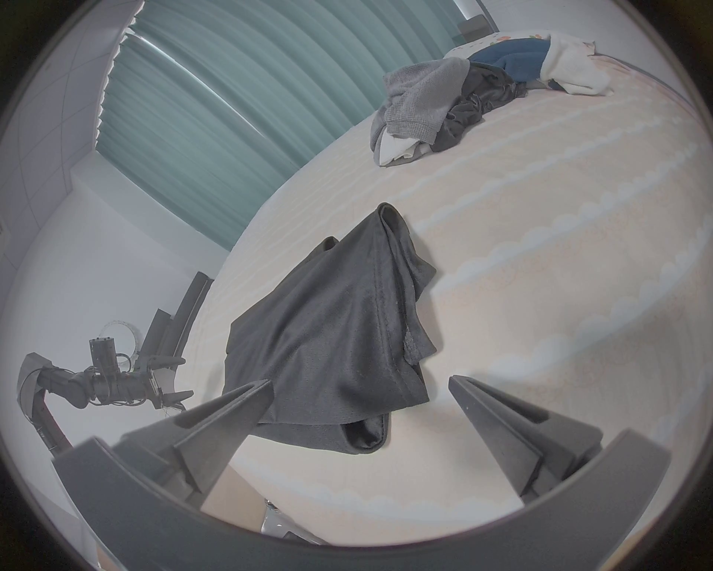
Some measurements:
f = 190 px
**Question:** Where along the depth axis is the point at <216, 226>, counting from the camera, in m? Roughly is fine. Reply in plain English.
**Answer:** It's roughly 1.99 m from the lens.

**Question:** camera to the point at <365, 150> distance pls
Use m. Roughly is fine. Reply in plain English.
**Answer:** Its depth is about 0.46 m.

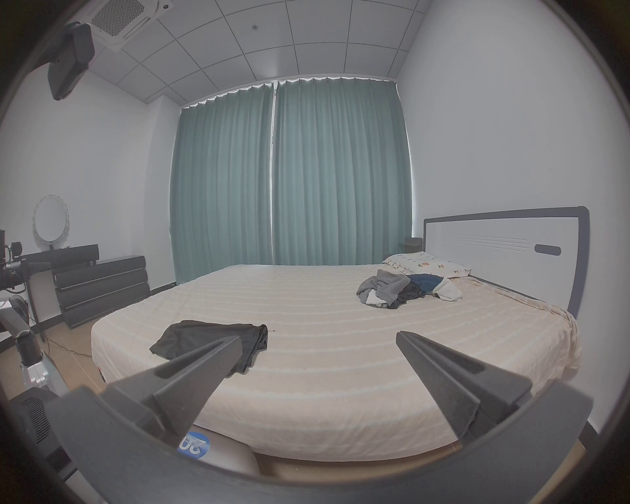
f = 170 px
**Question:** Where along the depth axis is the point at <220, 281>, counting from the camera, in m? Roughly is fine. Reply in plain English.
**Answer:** It's roughly 1.10 m from the lens.

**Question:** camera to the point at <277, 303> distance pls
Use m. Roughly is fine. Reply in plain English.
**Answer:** Its depth is about 0.75 m.

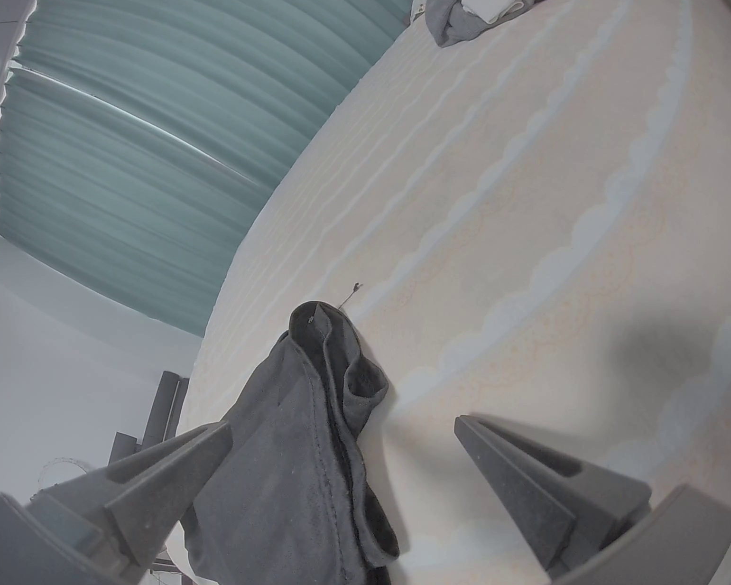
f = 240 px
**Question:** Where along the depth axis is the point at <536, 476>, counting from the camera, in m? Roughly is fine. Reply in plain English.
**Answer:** It's roughly 0.05 m from the lens.

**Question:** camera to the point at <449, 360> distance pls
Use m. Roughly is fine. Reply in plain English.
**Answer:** Its depth is about 0.11 m.

